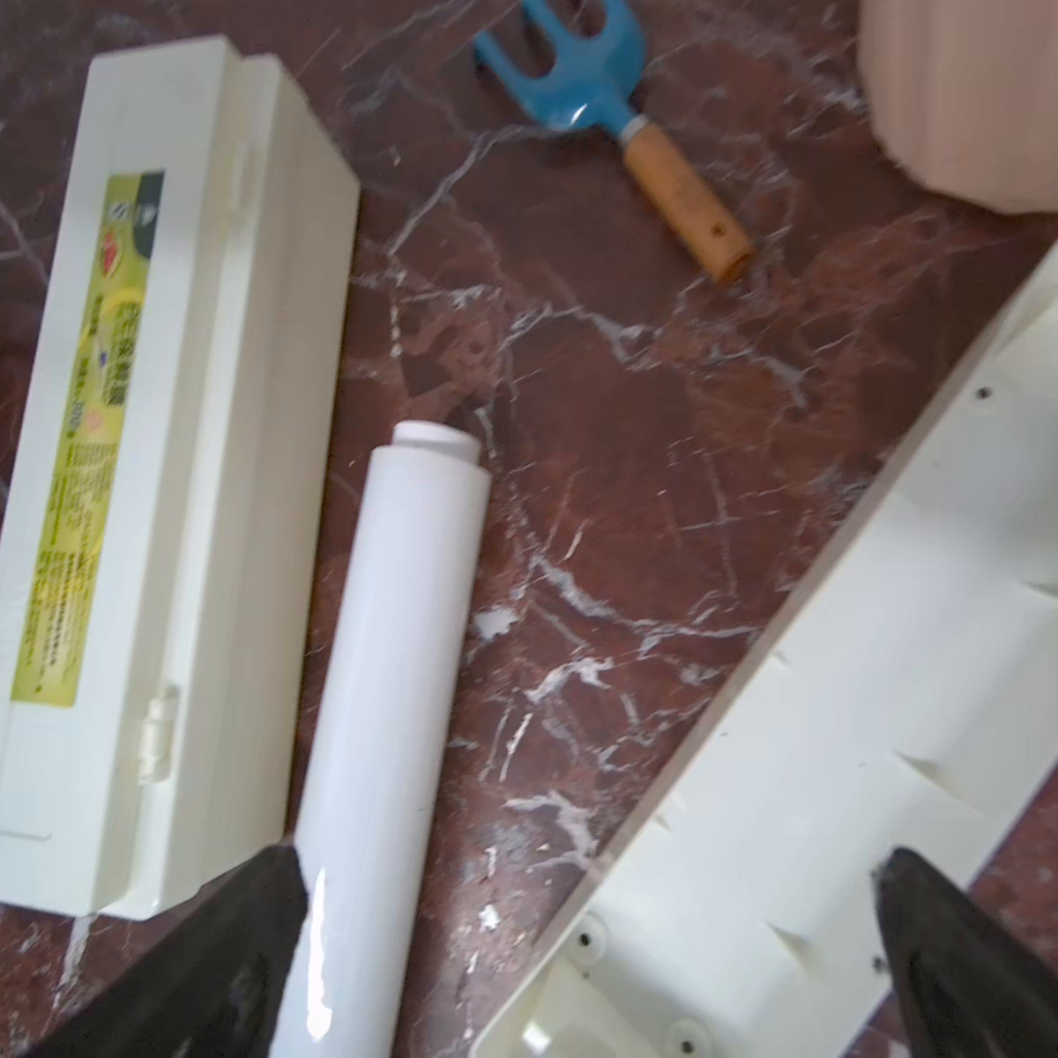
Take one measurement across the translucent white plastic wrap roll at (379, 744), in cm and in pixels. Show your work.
Physical size ≈ 5.3 cm
Edges: (316, 733), (442, 756)
Apparent size = √((442 − 316)² + (756 − 733)²) = 128 px
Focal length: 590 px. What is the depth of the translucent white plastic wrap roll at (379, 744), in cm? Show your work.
Distance from the camera = focal length × physical size ÷ apparent size = 590 × 5.3 ÷ 128 = 24.4 cm
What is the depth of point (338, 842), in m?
0.24
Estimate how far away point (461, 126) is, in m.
0.34
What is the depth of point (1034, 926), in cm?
23.2
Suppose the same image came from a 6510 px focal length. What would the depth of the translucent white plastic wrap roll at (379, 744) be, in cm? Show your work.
Distance from the camera = focal length × physical size ÷ apparent size = 6510 × 5.3 ÷ 128 = 269.6 cm
